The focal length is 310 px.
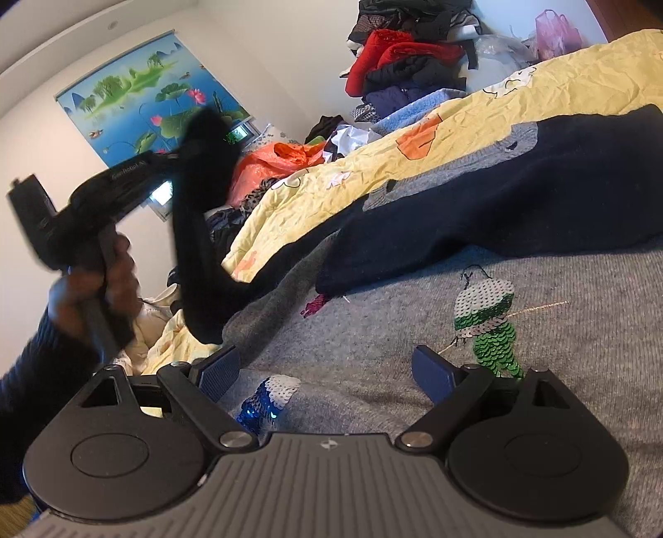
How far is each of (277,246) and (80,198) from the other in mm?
372

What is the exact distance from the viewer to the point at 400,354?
0.16 meters

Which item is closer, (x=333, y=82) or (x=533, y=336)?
(x=533, y=336)

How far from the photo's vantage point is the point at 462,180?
0.21 metres

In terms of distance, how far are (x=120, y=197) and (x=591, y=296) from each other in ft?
0.89

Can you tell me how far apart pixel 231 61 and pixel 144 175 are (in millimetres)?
2963

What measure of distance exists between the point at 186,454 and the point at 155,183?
0.655ft

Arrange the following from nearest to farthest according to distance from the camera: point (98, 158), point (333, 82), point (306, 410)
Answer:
point (306, 410), point (98, 158), point (333, 82)

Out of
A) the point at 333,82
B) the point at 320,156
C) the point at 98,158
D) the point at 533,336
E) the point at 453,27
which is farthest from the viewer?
the point at 333,82

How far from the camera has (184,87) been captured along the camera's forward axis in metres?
2.04

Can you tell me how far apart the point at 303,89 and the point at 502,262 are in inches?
112.56

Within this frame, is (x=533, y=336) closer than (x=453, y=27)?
Yes

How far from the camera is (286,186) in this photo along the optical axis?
2.358ft

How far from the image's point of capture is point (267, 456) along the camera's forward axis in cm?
5.2

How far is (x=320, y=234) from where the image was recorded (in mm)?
354

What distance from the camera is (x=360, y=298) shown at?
22.7 centimetres

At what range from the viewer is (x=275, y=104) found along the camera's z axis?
2.50m

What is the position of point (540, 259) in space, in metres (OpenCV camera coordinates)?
(0.108, -0.009, 0.130)

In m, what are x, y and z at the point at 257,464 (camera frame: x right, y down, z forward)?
(-0.013, 0.035, 0.049)

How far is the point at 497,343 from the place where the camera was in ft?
0.39

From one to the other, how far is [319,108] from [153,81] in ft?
4.99

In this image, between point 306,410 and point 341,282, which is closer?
point 306,410

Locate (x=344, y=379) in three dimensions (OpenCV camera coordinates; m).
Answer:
(0.010, 0.058, 0.170)
